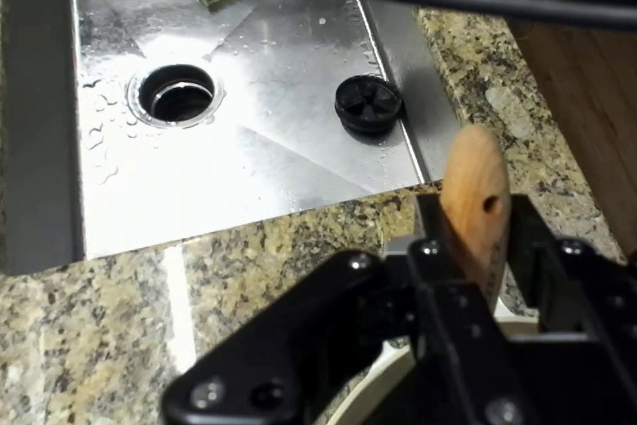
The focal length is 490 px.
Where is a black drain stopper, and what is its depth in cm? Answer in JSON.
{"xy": [367, 104], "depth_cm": 62.2}
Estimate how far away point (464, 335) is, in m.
0.090
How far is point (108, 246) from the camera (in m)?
0.525
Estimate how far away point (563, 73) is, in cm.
166.0
